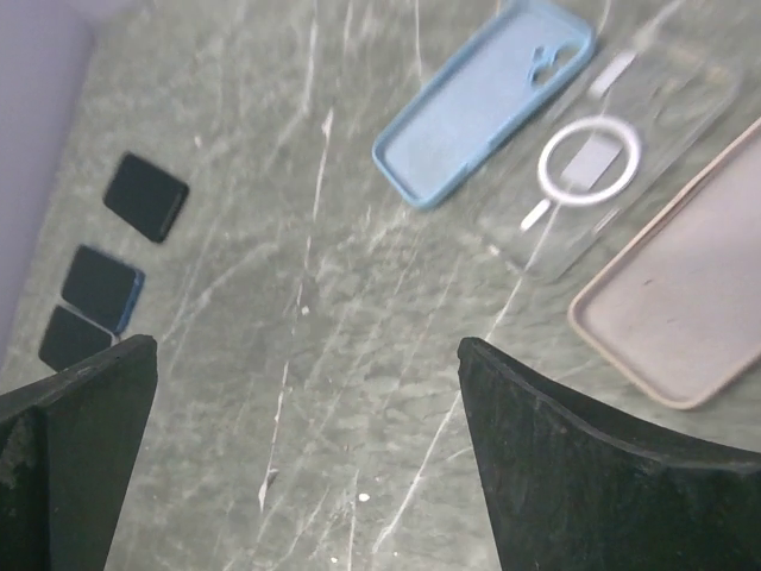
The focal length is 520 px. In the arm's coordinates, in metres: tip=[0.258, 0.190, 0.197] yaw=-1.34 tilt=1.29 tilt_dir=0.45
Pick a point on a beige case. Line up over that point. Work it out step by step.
Beige case: at (705, 290)
Spot straight below the gripper: (516, 406)
Error right in the picture ≈ 0.100 m
Error up in the picture ≈ 0.048 m
Picture right, in the arm's axes = (cos(yaw), sin(yaw)) = (cos(-1.34), sin(-1.34)) = (0.229, -0.973)
Picture up, in the arm's axes = (-sin(yaw), cos(yaw)) = (0.973, 0.229)
Move = error right * picture right + error up * picture up = 0.100 * (0.229, -0.973) + 0.048 * (0.973, 0.229) = (0.070, -0.086) m
Goal = tip + move = (0.258, 0.190) + (0.070, -0.086) = (0.328, 0.104) m
Distance to move = sqrt(0.070^2 + (-0.086)^2) = 0.111 m
Lined up already (within 0.02 m)? 0.111 >= 0.02, so no
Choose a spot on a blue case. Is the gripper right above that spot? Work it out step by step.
Blue case: at (480, 95)
Spot straight below the gripper: (516, 406)
Error right in the picture ≈ 0.003 m
Error up in the picture ≈ 0.212 m
Picture right, in the arm's axes = (cos(yaw), sin(yaw)) = (cos(-1.34), sin(-1.34)) = (0.229, -0.973)
Picture up, in the arm's axes = (-sin(yaw), cos(yaw)) = (0.973, 0.229)
Move = error right * picture right + error up * picture up = 0.003 * (0.229, -0.973) + 0.212 * (0.973, 0.229) = (0.207, 0.046) m
Goal = tip + move = (0.258, 0.190) + (0.207, 0.046) = (0.465, 0.236) m
Distance to move = sqrt(0.207^2 + 0.046^2) = 0.212 m
Lined up (within 0.02 m)? 0.212 >= 0.02, so no
